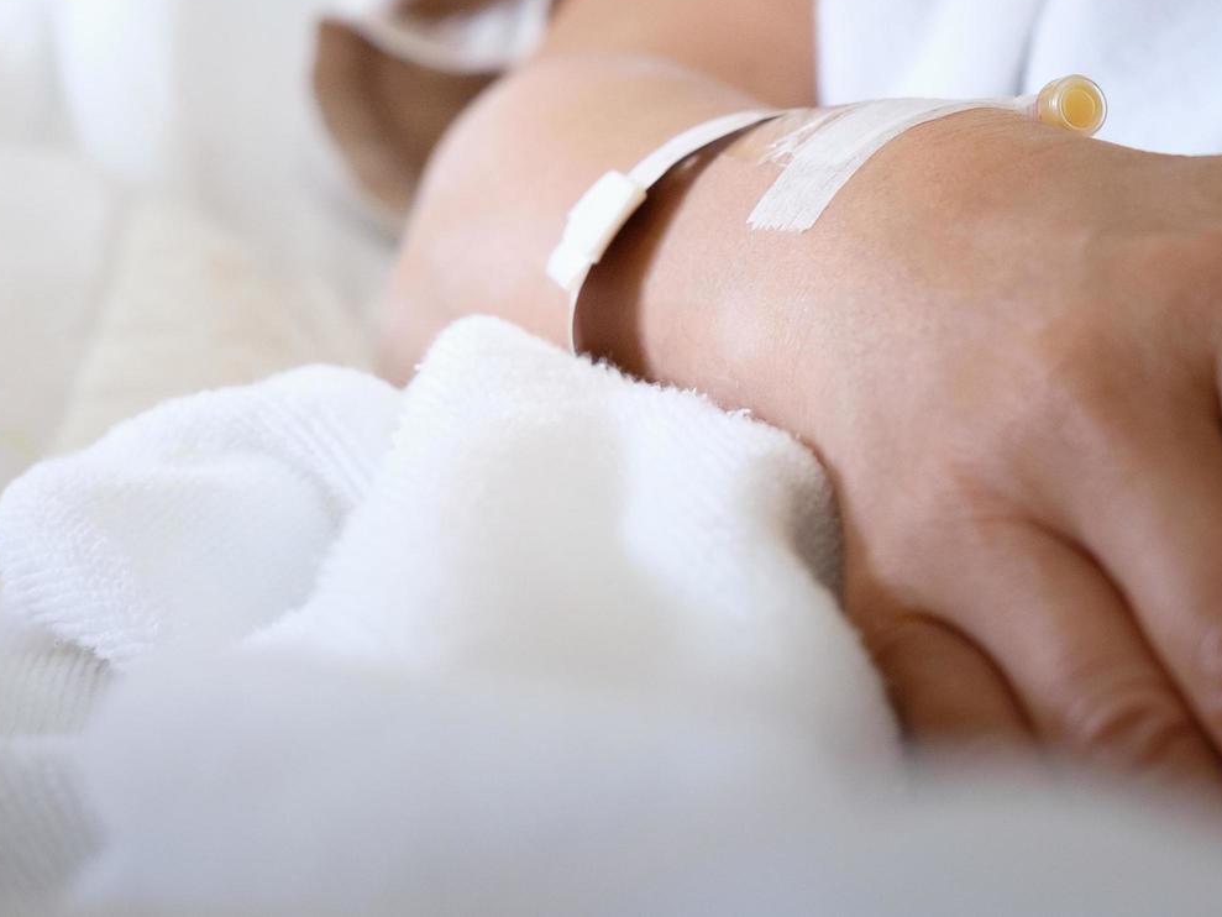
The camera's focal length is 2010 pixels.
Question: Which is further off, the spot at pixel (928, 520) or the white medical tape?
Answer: The farther one is the white medical tape.

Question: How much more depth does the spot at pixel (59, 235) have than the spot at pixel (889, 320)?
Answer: Something like 13.7 cm.

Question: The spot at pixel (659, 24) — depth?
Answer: I'd estimate 40.3 cm.

